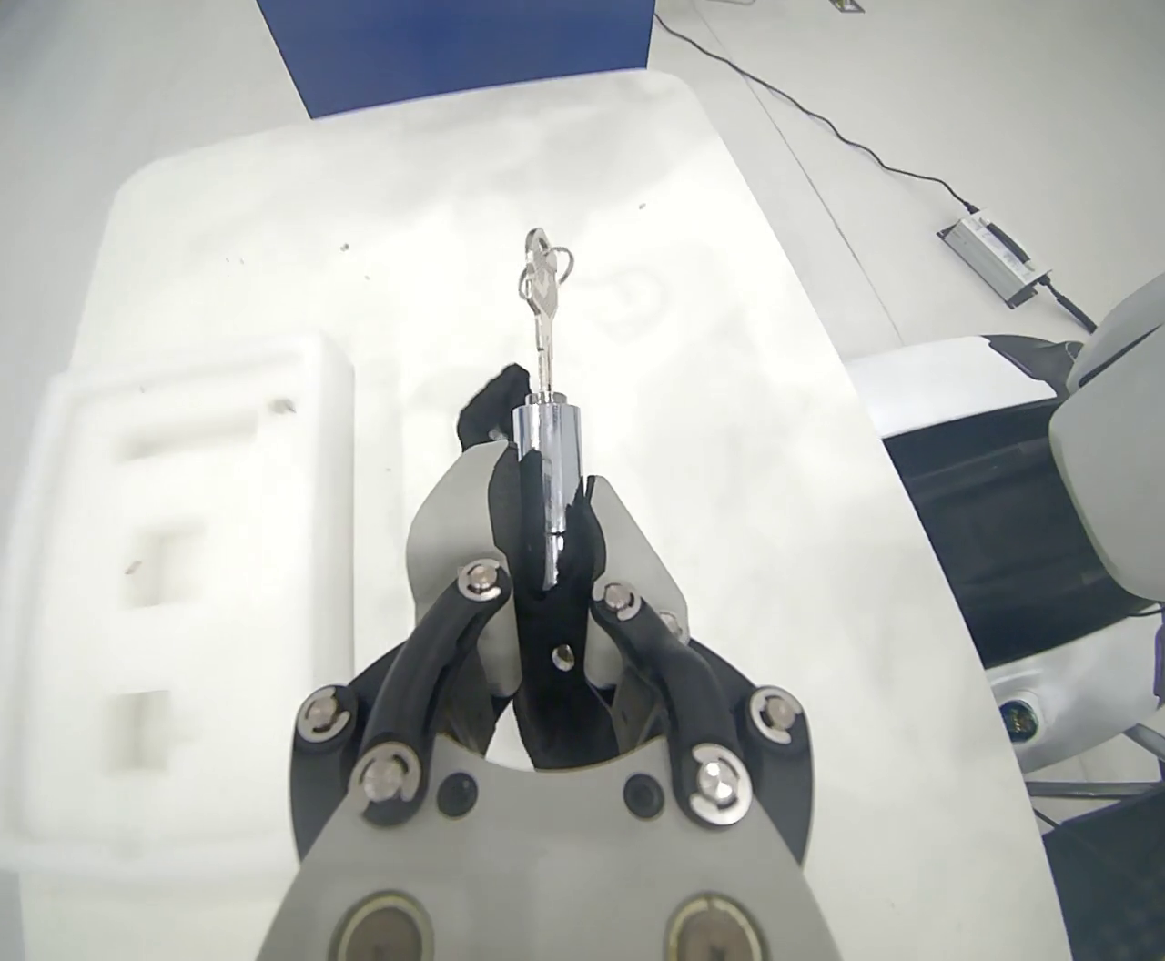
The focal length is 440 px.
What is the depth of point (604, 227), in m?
0.364
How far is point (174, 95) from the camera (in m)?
1.396
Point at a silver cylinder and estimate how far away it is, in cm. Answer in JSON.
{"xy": [548, 429], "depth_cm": 11.6}
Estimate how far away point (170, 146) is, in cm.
130.0
